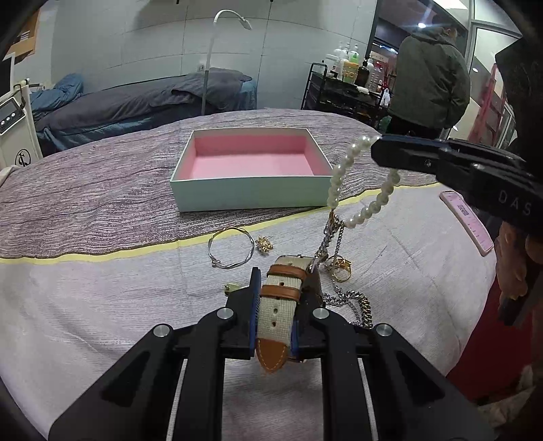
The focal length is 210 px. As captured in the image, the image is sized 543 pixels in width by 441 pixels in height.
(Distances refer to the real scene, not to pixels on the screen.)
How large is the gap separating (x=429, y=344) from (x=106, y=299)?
12.89 inches

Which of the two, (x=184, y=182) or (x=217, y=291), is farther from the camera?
(x=184, y=182)

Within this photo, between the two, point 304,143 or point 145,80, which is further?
point 145,80

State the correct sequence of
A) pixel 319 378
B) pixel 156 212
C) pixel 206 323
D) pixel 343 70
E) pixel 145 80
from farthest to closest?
pixel 145 80 → pixel 343 70 → pixel 156 212 → pixel 319 378 → pixel 206 323

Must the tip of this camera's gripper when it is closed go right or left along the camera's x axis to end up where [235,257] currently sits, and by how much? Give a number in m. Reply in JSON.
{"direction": "left", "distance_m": 0.036}

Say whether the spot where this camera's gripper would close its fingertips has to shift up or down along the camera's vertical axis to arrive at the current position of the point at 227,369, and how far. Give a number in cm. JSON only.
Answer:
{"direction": "down", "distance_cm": 8.0}

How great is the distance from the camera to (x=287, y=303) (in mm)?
83

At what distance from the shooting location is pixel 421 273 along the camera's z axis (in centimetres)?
19.4

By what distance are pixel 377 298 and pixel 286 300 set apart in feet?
0.469

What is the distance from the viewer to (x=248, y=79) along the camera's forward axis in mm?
975

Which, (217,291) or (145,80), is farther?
(145,80)

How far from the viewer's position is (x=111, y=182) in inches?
10.74

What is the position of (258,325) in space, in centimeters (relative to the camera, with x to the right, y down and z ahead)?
(-0.5, 4.5, 7.9)

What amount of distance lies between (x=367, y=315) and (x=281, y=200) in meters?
0.163

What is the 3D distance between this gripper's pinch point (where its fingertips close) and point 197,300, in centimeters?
8.6

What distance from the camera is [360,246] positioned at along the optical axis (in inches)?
8.77

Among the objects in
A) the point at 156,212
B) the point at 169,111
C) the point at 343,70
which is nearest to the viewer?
the point at 156,212

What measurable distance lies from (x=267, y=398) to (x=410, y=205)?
324 millimetres

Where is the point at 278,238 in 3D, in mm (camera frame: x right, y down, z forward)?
(8, 22, 226)

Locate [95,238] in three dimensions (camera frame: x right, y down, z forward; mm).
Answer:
(-223, 25, 195)

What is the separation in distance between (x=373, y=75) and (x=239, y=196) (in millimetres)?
1147

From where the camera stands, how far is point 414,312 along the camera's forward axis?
160 mm

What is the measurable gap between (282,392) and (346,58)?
4.388ft

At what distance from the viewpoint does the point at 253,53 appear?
110.4cm

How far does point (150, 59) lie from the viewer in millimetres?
1043

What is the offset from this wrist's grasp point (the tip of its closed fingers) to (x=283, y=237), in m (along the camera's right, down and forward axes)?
(0.015, -0.014, 0.098)

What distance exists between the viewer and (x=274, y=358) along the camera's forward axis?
7.1 cm
